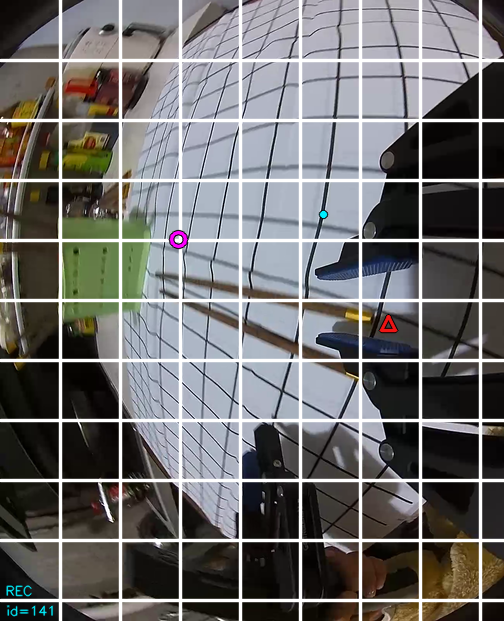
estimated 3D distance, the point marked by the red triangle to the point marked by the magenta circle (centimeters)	21.8
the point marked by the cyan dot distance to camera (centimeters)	13.5
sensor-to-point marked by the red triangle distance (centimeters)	11.8
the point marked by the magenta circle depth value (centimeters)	24.0
